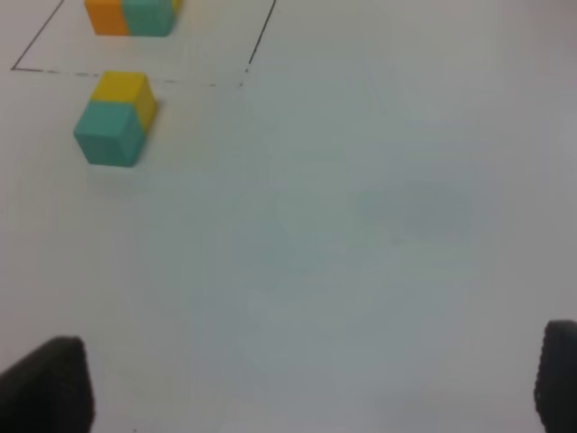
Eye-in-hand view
After a 20 cm push forward along its pointing axis, is the end effector still shy of the yellow block at [129, 87]?
Answer: yes
Tell me how to nudge the arm so it's aiming right at the yellow block at [129, 87]. I need it in cm.
Answer: 13.5 to the left and 0.1 up
Along the line the hand is pointing, how far ahead of the fingertips does the teal block at [109, 133] lie? I need it in cm.
Answer: 32.1
What's the sideways correction so the jaws line up with the teal block at [109, 133]? I need it in cm.
Answer: 14.1 to the left
